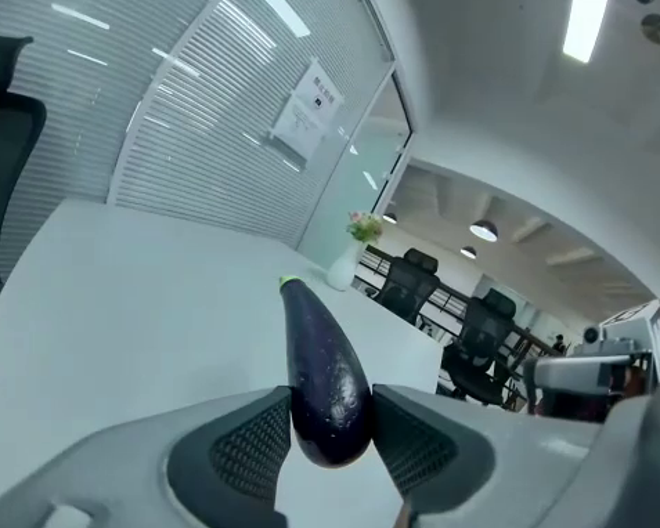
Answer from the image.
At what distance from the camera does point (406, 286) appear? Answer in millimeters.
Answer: about 1991 millimeters
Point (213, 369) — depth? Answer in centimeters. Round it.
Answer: about 22 centimeters
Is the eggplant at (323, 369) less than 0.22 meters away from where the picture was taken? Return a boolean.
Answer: true
